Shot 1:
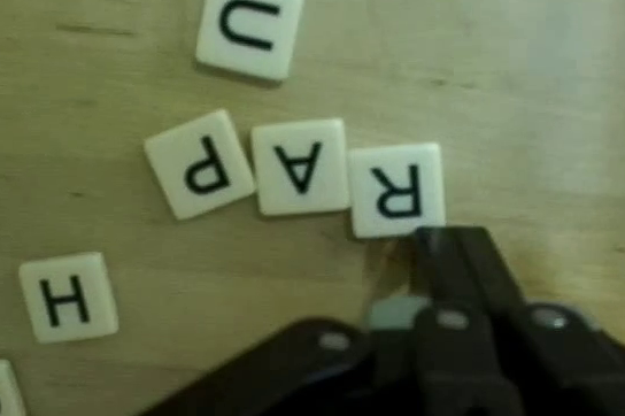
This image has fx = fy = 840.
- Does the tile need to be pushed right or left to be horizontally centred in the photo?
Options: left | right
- right
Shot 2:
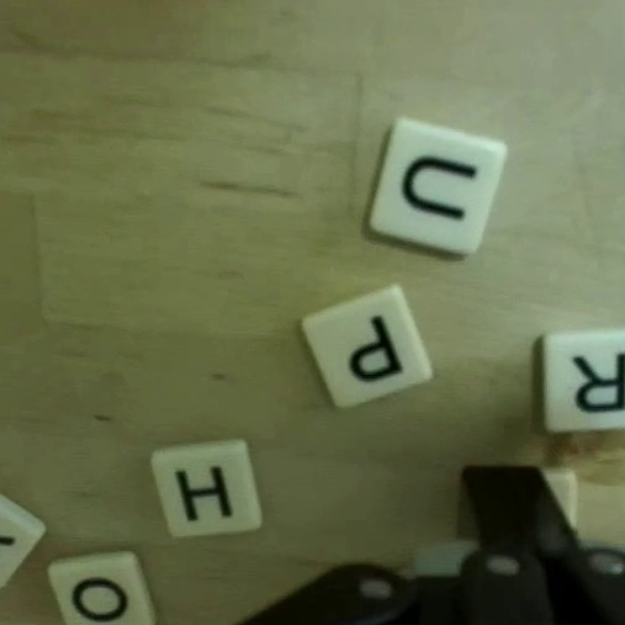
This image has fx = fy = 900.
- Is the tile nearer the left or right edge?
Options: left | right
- right
